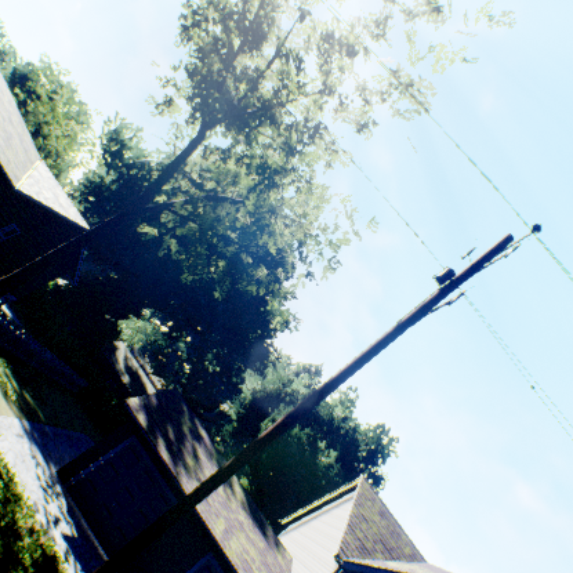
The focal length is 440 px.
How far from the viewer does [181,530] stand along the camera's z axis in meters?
17.8

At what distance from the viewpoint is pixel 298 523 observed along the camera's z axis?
2700cm

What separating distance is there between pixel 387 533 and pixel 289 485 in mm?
28590

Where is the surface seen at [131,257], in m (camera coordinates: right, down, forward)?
(-13.66, -2.64, 39.45)

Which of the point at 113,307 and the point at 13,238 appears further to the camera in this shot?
the point at 113,307

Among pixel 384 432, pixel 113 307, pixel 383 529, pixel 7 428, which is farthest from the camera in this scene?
pixel 384 432

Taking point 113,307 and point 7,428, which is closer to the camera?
point 7,428

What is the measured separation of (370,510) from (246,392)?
118 feet

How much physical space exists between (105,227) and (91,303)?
32433mm

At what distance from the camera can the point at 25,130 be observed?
78.9 feet

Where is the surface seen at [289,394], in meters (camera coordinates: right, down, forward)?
(0.44, 14.53, 60.37)

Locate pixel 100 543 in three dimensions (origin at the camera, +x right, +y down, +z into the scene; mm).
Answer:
(-7045, 9704, 17144)

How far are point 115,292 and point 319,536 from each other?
103 ft

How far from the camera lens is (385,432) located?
61357 millimetres

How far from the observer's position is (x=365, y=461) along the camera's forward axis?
62.4 m

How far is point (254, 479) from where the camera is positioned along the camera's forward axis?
5252cm

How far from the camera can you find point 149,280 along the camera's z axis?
4160cm

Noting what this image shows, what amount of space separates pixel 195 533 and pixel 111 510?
341 cm

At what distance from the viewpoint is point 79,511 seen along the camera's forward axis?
1728 centimetres

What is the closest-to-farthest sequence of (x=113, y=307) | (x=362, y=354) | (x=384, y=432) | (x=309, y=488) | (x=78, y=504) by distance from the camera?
(x=362, y=354)
(x=78, y=504)
(x=113, y=307)
(x=309, y=488)
(x=384, y=432)

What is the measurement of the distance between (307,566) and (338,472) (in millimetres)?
34129

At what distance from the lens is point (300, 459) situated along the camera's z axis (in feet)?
161

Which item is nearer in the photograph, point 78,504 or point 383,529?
point 78,504
